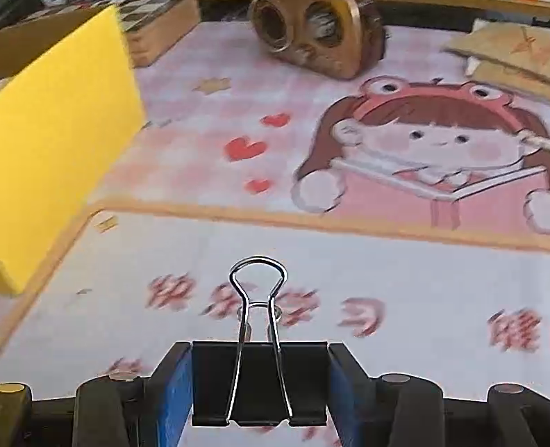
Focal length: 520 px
How far off is the surface at [91, 17] from whoever took this picture, in inches? Number only.
15.2

Which is farther away in this picture, the surface at [194, 240] or the surface at [254, 21]?
surface at [254, 21]

Between the surface at [267, 26] and the surface at [187, 368], which is further from where the shot was taken?
surface at [267, 26]

What's the depth of the surface at [50, 341] in this frame, in inches? Number only.
11.0

Looking at this photo, what's the depth of the surface at [376, 81], in inches? Number only.
18.6

